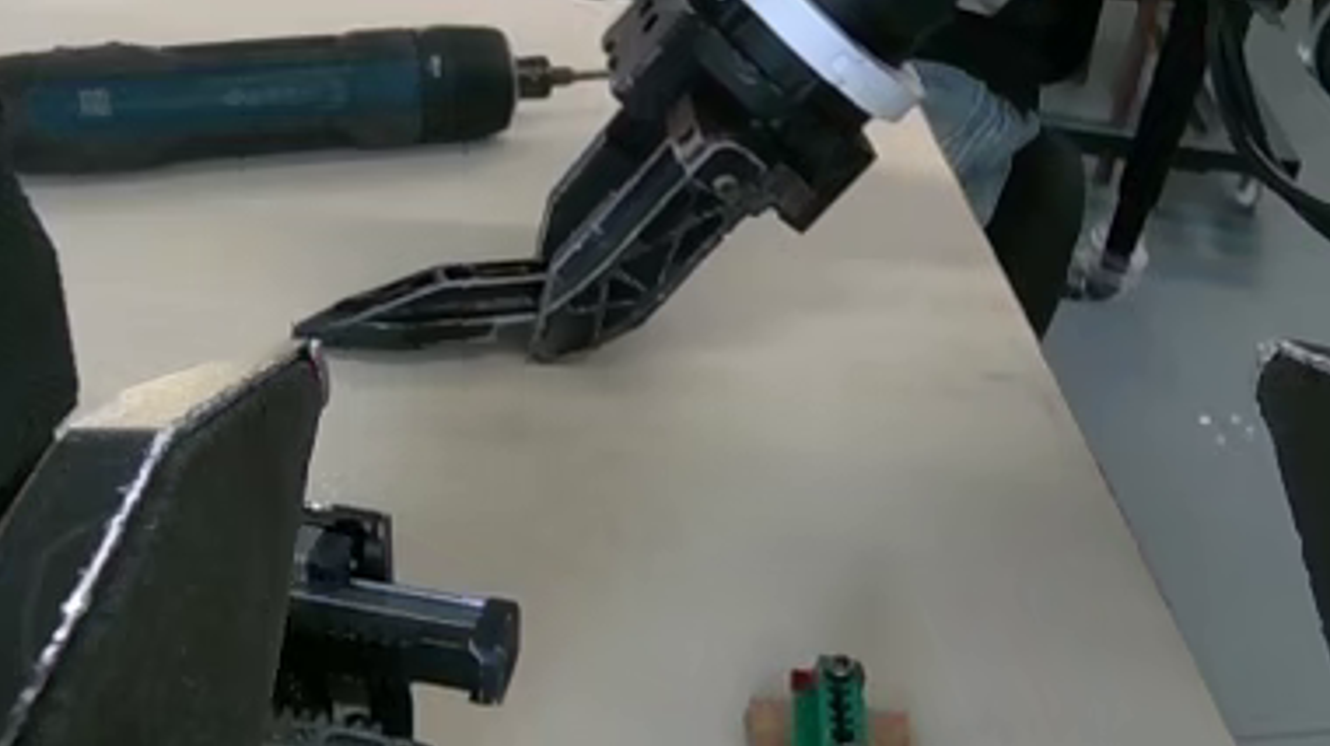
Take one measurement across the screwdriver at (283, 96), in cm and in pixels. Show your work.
Real span: about 3.4 cm
Endpoints: (279, 40), (287, 152)
Span in the image = sqrt((287 - 279)^2 + (152 - 40)^2) = 112 px
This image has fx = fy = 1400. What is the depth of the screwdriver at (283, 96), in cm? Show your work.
Depth = focal length * real span / span in the image = 1400 * 3.4 / 112 = 42.5 cm
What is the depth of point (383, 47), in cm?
44.4
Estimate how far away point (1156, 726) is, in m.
0.270
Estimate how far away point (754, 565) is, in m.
0.302
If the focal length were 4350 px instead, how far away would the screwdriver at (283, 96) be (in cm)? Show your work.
Depth = focal length * real span / span in the image = 4350 * 3.4 / 112 = 132.1 cm
